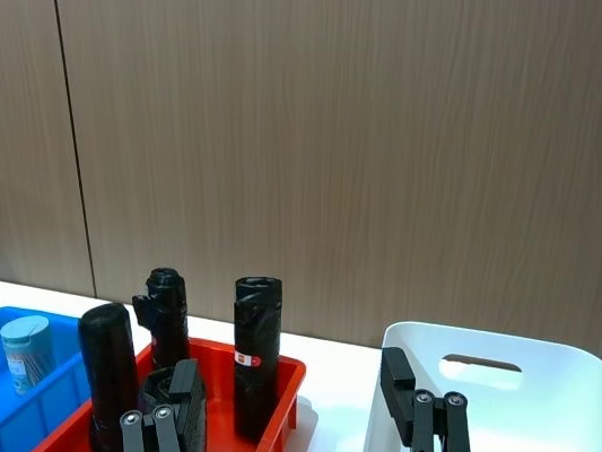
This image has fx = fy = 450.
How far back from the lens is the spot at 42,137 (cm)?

I'd say 66.0 cm.

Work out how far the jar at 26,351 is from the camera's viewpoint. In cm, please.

Looks like 46.9 cm.

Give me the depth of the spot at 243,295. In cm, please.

Close to 41.8 cm.

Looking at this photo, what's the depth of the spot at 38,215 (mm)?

Maybe 708 mm.

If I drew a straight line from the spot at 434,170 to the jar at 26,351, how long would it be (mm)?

That's roughly 505 mm.

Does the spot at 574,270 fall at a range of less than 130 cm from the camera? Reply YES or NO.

YES

